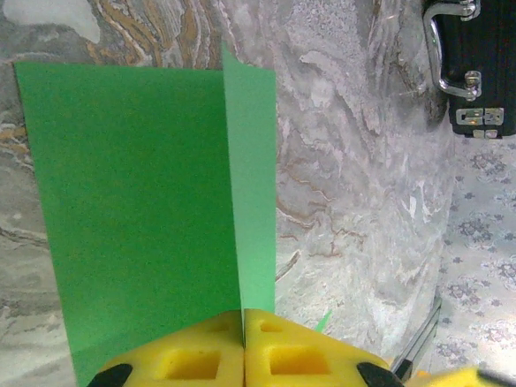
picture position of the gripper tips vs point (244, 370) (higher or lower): higher
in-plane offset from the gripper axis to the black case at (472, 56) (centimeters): 20.4 to the right and 5.4 up
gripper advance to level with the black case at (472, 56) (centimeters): 26.2
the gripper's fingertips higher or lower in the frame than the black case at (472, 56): lower
